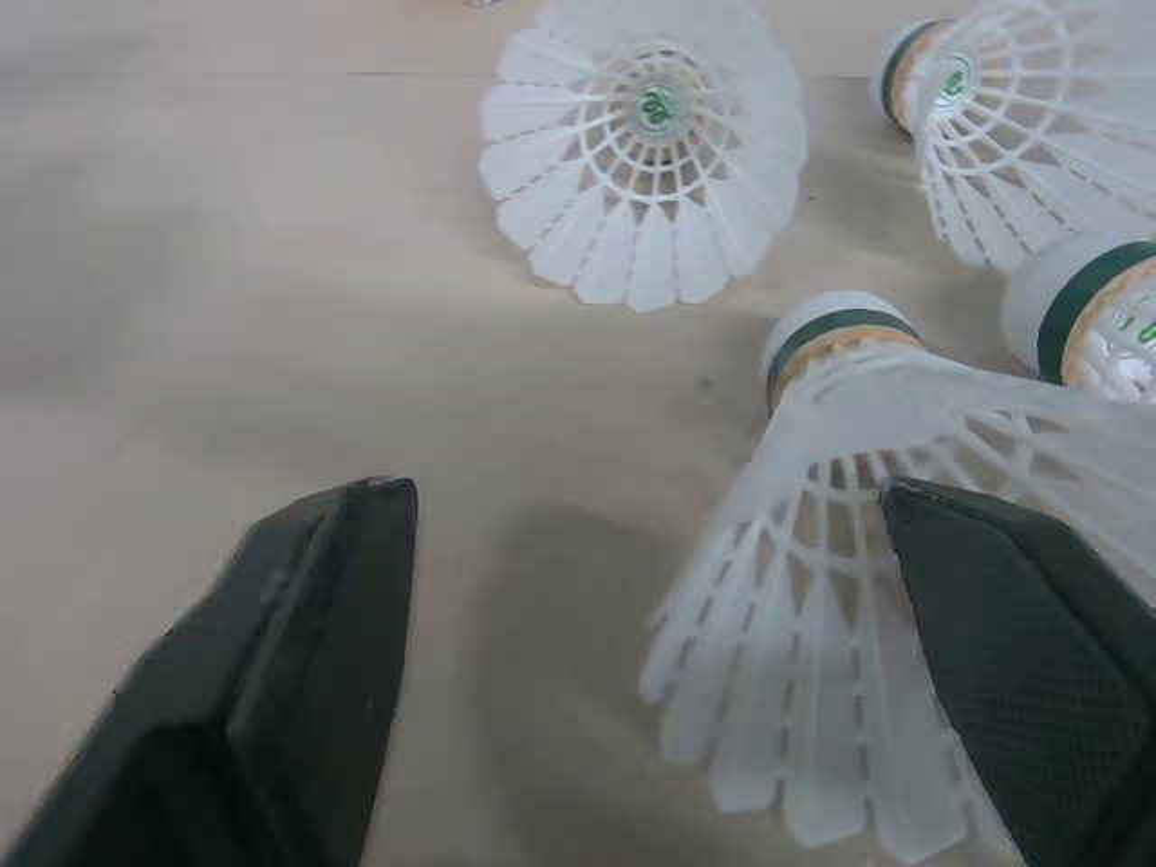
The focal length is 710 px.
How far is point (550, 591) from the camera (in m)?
0.105
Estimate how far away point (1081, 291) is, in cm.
11.6
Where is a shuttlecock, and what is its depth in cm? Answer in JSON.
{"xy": [643, 158], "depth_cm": 16.7}
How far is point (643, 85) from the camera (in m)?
0.166
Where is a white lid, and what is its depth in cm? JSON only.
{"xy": [1050, 271], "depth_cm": 12.1}
